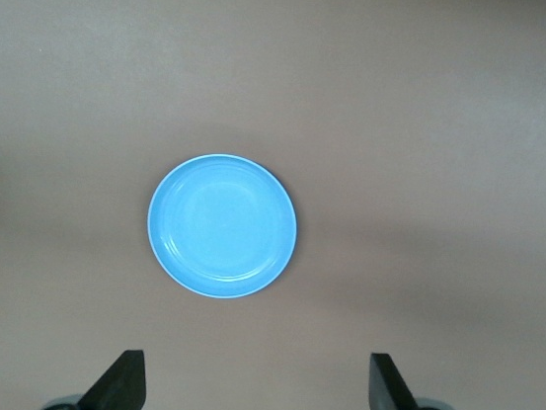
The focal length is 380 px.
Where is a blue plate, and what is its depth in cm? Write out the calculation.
Location: (220, 218)
Opposite edges: (148, 226), (295, 226)
Size in the image = 295 − 148 = 147 px
True size ≈ 19.7 cm
Depth = focal length × true size / size in the image = 380 × 19.7 / 147 = 50.9 cm
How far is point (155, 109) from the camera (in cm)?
49.8
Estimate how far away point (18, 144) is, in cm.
50.9
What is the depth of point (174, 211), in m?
0.520
